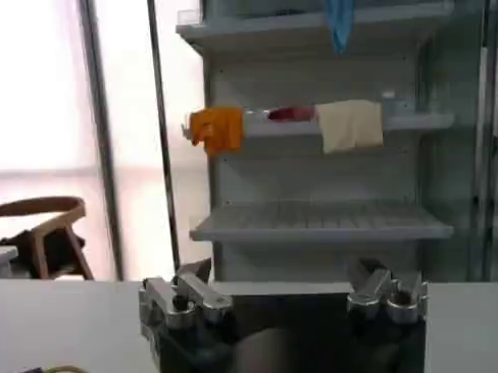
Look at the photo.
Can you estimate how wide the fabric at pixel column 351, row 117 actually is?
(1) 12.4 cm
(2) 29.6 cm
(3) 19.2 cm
(3) 19.2 cm
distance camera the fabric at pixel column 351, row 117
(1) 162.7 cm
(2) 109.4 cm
(2) 109.4 cm
